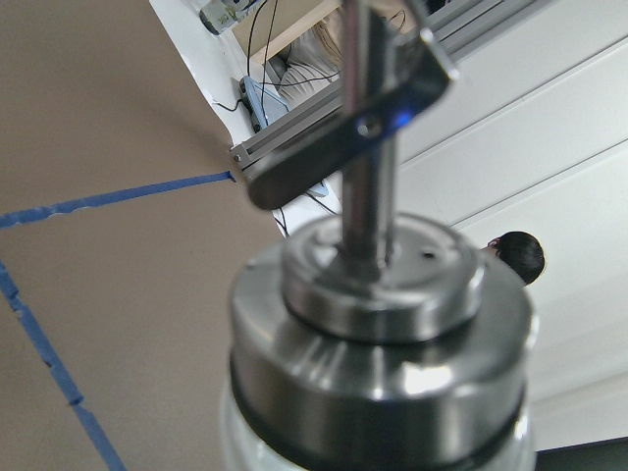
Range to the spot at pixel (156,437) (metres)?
Roughly 0.326 metres.
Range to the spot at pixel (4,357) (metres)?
Roughly 0.263 metres.
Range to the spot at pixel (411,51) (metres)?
Roughly 0.113 metres.
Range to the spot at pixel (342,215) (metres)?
Roughly 0.138 metres.
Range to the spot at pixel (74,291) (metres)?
Roughly 0.324 metres.
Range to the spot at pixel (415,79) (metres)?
Roughly 0.114 metres.
